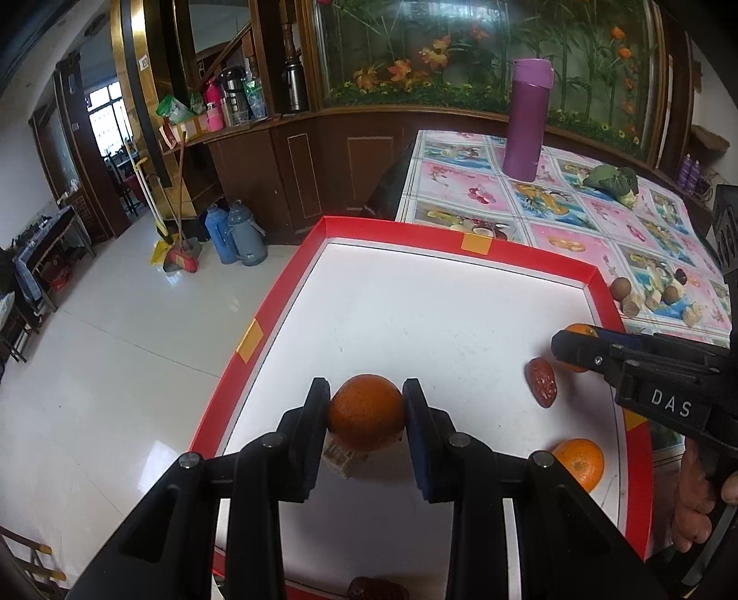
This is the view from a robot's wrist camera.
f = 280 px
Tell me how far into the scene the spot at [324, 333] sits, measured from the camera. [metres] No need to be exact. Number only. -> 0.19
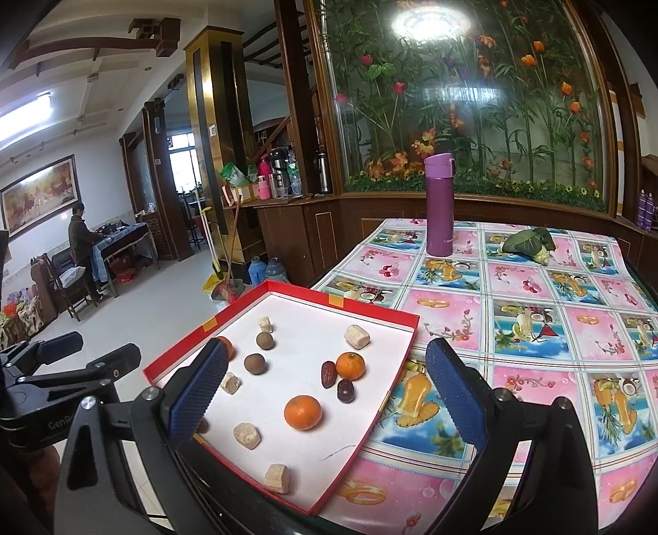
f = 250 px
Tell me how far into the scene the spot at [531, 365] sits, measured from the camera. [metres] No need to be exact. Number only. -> 0.22
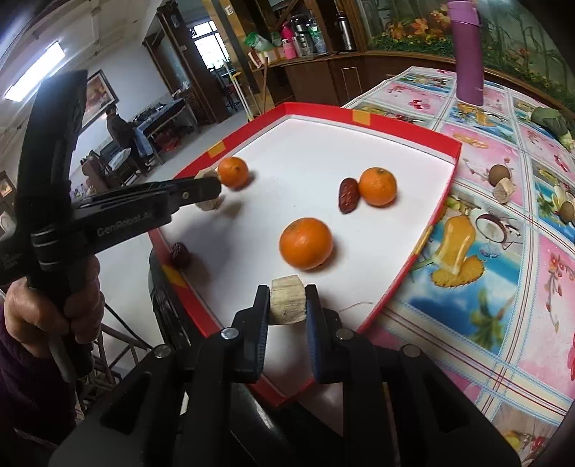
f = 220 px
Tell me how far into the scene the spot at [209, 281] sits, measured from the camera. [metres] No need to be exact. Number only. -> 0.17
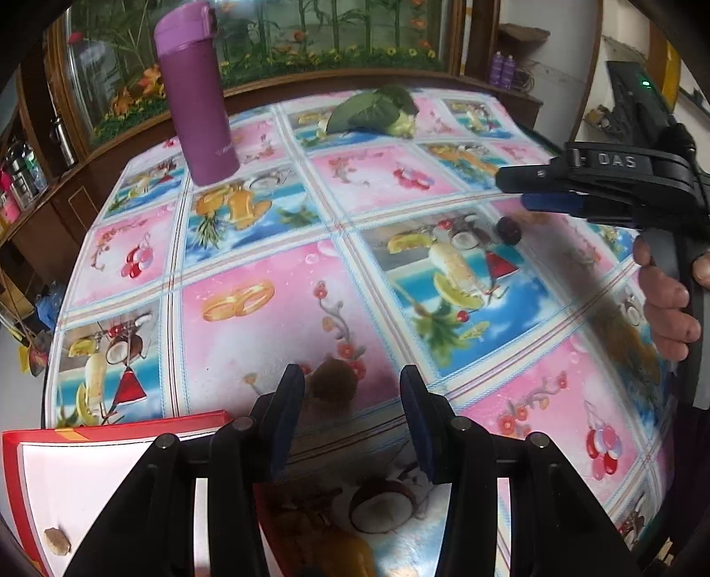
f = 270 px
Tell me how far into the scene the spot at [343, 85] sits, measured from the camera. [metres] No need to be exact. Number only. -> 0.91
